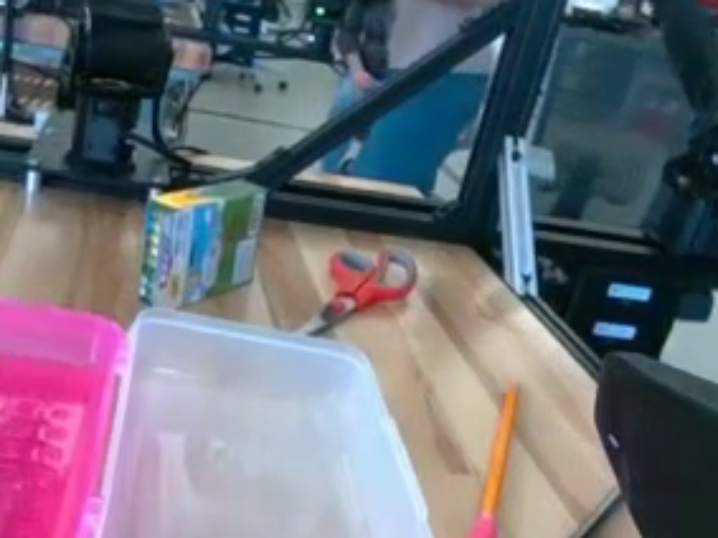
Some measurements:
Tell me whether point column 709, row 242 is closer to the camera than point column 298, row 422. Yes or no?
no
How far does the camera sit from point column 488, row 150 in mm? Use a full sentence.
The z-distance from the camera to point column 488, row 150 is 784 millimeters.
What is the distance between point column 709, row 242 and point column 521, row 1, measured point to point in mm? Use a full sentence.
The distance from point column 709, row 242 to point column 521, row 1 is 323 millimeters.
